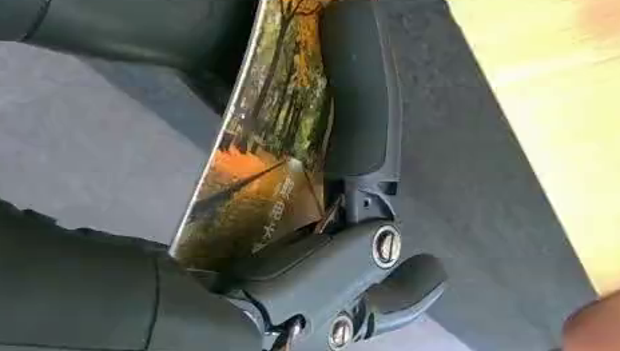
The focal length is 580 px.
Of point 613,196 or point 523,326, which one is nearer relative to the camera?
point 613,196

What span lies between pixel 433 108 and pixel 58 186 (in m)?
1.365

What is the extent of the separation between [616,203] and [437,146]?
1298mm

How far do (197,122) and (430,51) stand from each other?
2.299 feet

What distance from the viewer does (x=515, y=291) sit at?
261.0 centimetres

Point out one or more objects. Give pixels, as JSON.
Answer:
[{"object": "card", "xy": [279, 88]}]

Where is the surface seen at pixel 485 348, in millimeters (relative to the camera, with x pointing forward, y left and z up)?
(3491, -1049, -1032)

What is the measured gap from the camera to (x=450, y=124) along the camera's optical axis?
5.126 ft

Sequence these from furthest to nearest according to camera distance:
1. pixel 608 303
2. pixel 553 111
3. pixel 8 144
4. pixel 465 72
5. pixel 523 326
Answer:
pixel 523 326, pixel 8 144, pixel 465 72, pixel 608 303, pixel 553 111

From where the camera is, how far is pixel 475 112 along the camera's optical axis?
1.507 meters

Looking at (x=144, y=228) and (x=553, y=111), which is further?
(x=144, y=228)

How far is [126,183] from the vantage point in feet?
6.669

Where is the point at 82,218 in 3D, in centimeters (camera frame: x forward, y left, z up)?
(231.8, 89.7, -16.5)

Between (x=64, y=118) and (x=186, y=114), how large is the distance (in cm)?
37.3

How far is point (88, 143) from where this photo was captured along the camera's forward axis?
1803 mm

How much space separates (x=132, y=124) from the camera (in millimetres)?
1689

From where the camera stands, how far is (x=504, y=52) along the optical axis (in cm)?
26.8

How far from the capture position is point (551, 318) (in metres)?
2.904
